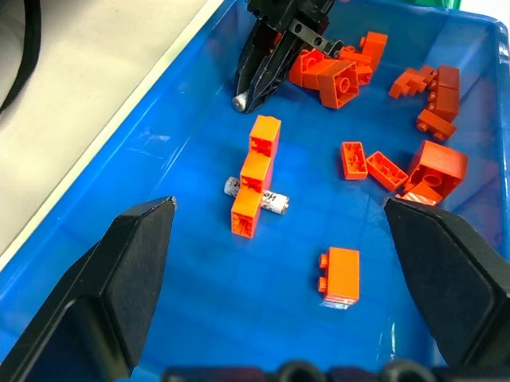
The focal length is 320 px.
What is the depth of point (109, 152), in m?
0.18
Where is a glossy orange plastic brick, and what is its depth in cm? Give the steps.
Pixel: (386, 173)
Edges: (368, 157), (401, 185)
Apparent size = sqrt((401 - 368)^2 + (185 - 157)^2) = 43 px
Real size: about 3.1 cm
Depth = focal length * real size / apparent size = 320 * 3.1 / 43 = 23.1 cm
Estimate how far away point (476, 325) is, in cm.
6.2
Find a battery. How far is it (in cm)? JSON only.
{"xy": [275, 202], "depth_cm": 21.4}
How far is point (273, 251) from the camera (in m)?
0.21
